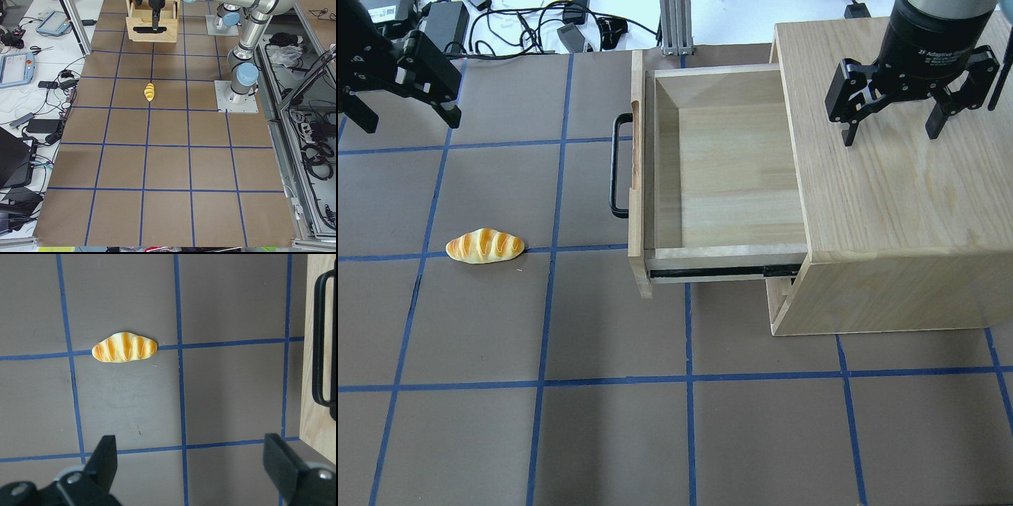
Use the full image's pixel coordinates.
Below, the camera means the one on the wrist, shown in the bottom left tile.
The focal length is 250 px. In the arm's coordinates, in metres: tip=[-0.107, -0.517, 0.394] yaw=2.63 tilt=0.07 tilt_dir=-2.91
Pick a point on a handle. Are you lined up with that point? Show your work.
Handle: pixel (320, 338)
Spot straight below the gripper: (172, 368)
Gap right in the image ≈ 0.187 m
Gap up in the image ≈ 0.061 m
Image right, in the arm's axes = (cos(yaw), sin(yaw)) = (cos(2.63), sin(2.63)) = (-0.872, 0.490)
Image up, in the arm's axes = (-sin(yaw), cos(yaw)) = (-0.490, -0.872)
Move = gap right · image right + gap up · image up = 0.187 · (-0.872, 0.490) + 0.061 · (-0.490, -0.872) = (-0.193, 0.038) m
Goal = tip + move = (-0.107, -0.517) + (-0.193, 0.038) = (-0.300, -0.479) m
Distance to move = √((-0.193)² + 0.038²) = 0.197 m
Lined up (within 0.02 m)? 0.197 ≥ 0.02, so no
